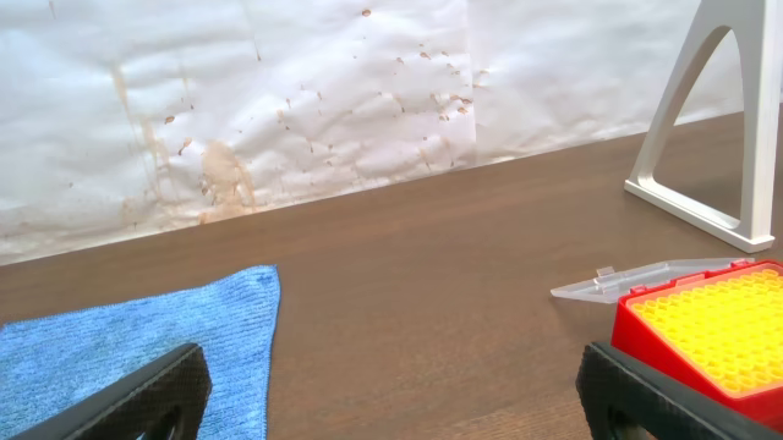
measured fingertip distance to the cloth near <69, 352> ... 41.7 centimetres.
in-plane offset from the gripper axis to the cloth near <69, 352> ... 31.2 centimetres left, 20.4 centimetres down.
